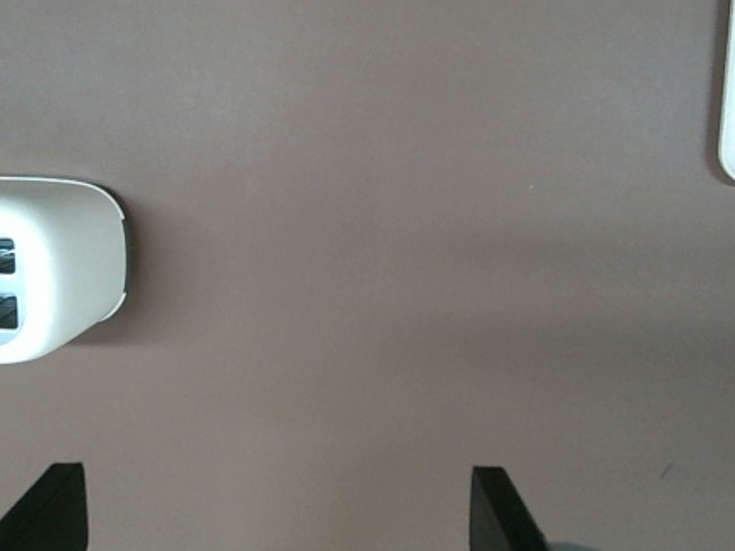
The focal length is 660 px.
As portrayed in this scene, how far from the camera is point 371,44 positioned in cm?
58.4

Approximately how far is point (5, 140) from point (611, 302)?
1.945 feet

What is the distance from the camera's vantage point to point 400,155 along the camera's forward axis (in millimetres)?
604

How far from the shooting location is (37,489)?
0.435 ft

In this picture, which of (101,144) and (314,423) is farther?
(314,423)

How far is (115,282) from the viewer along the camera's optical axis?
579mm

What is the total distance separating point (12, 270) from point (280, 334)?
0.251m

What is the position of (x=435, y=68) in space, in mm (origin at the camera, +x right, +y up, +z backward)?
(61, 187, -590)

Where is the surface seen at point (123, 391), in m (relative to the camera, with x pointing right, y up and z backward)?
(-0.243, -0.116, -0.637)

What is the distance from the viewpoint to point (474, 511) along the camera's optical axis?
163mm

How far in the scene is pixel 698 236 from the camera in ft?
2.058

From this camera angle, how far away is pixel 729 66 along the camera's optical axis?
594 mm

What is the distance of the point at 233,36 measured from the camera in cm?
57.8

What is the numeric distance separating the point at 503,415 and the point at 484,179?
231 mm

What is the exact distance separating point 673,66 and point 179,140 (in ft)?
1.483

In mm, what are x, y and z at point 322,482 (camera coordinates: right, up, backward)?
(-46, -209, -662)

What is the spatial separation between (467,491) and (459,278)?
8.56 inches

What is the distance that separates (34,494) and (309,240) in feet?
1.616

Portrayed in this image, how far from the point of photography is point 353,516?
670 mm

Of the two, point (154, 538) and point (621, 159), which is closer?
point (621, 159)

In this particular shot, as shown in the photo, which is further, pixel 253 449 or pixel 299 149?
pixel 253 449
